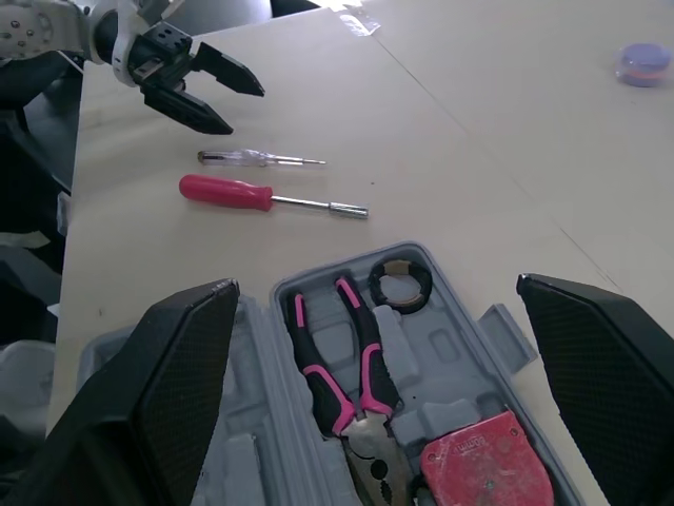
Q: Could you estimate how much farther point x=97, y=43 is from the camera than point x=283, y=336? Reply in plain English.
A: Around 4.5 in deeper.
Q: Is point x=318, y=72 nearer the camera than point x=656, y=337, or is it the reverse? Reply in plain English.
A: Closer: point x=656, y=337
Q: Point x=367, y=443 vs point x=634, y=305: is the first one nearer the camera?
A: Nope.
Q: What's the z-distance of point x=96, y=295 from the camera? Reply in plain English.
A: 12.9 in or so.
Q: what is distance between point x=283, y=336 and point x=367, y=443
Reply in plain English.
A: The distance is about 3.3 in.
